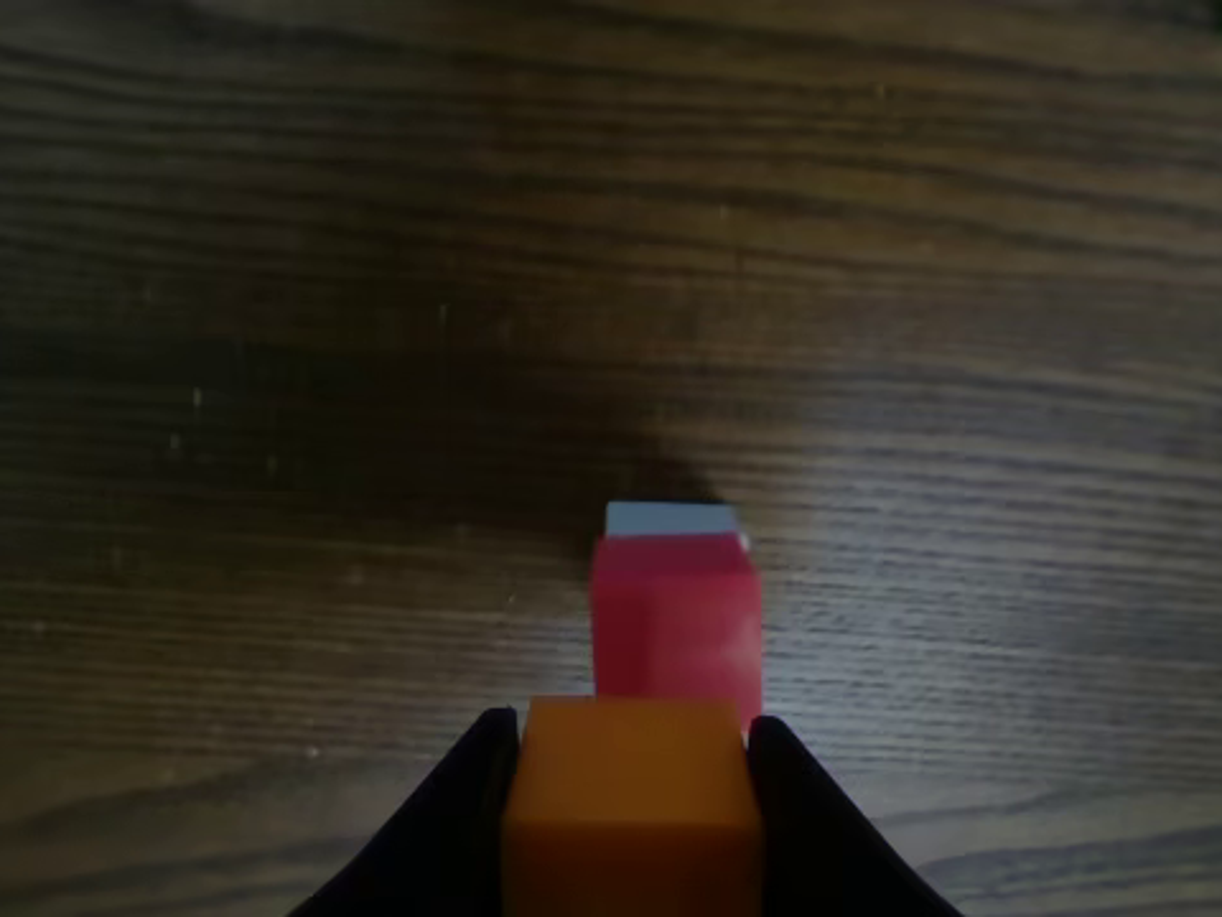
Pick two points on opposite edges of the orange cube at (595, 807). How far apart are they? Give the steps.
Real size ~ 2.4 cm
Edges: (507, 807), (754, 807)
Apparent size = 754 - 507 = 247 px
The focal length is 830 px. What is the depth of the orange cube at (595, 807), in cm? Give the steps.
Distance = focal length * real size / apparent size = 830 * 2.4 / 247 = 8.1 cm
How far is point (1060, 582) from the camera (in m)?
0.18
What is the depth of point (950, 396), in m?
0.17
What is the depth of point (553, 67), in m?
0.16
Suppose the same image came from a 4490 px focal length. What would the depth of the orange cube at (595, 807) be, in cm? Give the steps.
Distance = focal length * real size / apparent size = 4490 * 2.4 / 247 = 43.6 cm
